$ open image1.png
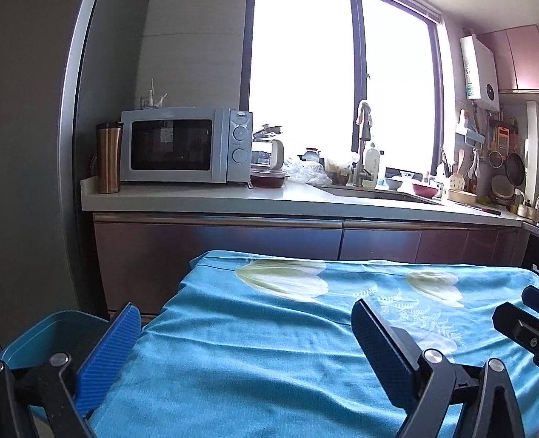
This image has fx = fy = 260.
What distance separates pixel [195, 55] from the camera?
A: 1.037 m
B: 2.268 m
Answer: A
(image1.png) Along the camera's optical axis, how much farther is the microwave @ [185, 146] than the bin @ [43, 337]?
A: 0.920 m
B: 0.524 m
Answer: B
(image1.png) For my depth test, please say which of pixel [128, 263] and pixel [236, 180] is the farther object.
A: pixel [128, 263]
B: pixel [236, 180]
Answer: B
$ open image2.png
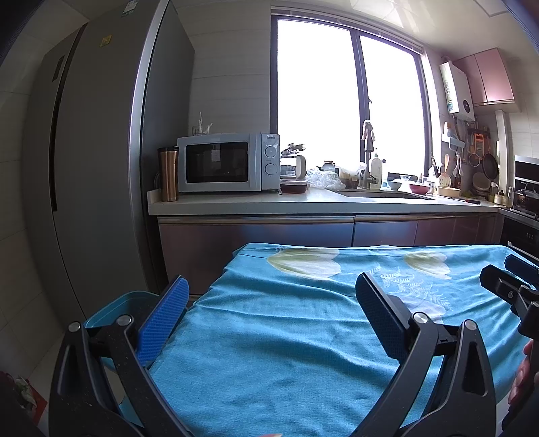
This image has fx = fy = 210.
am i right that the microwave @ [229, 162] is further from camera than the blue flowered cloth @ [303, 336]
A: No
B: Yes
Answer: B
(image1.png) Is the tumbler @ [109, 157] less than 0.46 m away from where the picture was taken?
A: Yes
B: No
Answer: B
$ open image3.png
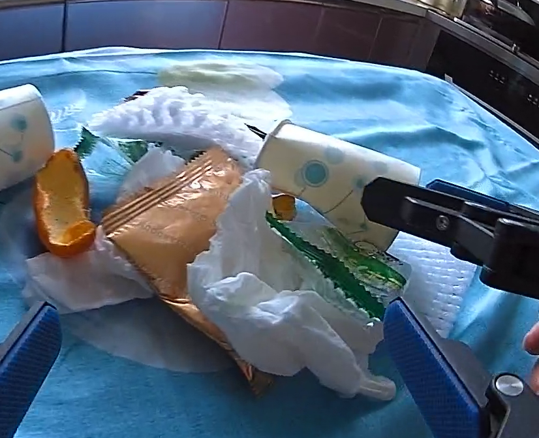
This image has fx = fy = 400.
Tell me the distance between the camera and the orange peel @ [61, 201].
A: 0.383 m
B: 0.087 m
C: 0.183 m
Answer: C
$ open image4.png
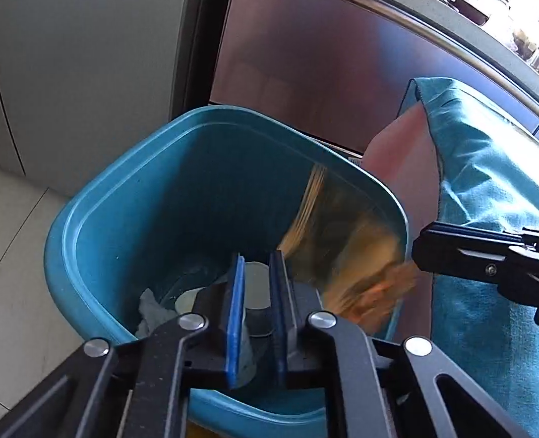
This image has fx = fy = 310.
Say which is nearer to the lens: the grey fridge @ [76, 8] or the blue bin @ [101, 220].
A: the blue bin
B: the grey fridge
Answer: A
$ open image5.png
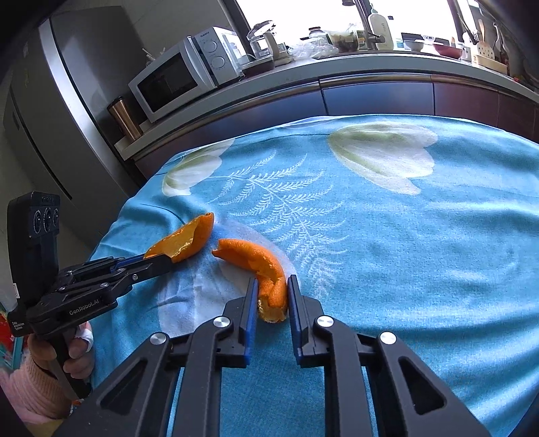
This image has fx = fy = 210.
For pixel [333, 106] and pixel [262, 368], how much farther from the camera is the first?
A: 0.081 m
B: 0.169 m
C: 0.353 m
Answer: C
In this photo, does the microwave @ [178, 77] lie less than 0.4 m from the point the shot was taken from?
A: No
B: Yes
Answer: A
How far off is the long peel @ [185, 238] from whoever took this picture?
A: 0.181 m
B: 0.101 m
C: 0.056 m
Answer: A
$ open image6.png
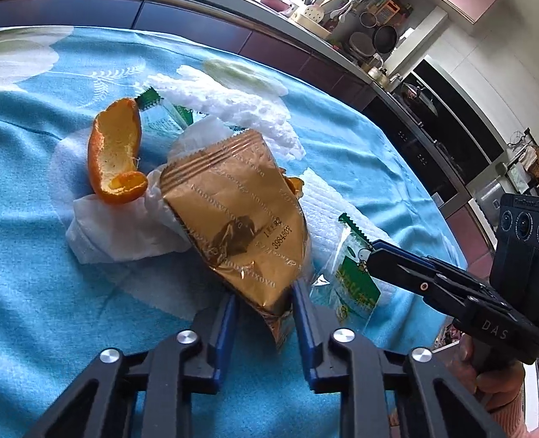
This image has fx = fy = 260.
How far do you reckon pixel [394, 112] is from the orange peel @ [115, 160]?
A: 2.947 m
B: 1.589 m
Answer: B
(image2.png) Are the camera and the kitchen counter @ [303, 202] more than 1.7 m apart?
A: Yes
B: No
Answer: B
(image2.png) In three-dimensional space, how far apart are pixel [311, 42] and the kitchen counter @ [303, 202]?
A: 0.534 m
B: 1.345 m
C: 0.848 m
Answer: B
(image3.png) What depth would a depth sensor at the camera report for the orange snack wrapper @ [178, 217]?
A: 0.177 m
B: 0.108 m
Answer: A
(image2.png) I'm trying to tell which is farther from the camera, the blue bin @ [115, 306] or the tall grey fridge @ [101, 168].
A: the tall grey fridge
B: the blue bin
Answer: A
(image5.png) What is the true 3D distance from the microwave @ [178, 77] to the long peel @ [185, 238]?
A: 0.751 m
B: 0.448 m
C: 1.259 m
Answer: A
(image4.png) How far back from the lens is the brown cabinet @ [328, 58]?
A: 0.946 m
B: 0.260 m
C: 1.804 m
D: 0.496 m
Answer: D
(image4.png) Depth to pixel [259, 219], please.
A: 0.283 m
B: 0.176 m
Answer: A
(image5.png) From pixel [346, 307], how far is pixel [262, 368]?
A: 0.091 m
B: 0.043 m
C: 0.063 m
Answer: C
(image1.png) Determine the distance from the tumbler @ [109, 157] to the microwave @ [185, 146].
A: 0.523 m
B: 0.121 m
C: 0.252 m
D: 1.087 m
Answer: C
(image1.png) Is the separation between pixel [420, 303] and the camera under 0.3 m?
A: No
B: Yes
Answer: A
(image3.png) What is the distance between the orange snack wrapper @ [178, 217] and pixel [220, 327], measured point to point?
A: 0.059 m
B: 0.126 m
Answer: A
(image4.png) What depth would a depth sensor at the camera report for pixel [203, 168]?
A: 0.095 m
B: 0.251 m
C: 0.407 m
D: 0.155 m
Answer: B
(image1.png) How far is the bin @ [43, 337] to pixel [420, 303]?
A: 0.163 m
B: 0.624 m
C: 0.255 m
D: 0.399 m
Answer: B
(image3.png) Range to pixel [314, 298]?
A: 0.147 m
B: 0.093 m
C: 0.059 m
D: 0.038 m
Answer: A
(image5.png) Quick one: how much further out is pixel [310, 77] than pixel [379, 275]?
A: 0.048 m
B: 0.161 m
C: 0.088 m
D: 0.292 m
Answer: D
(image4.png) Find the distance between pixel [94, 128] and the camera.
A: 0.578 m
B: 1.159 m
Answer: A
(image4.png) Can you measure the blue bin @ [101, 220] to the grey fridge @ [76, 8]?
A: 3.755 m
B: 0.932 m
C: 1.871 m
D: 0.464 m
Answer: D
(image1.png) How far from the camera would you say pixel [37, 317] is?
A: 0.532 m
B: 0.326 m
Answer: A
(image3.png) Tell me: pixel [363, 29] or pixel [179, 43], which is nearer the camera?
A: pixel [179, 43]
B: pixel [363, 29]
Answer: A
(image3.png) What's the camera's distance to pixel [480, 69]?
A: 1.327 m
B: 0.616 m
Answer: A
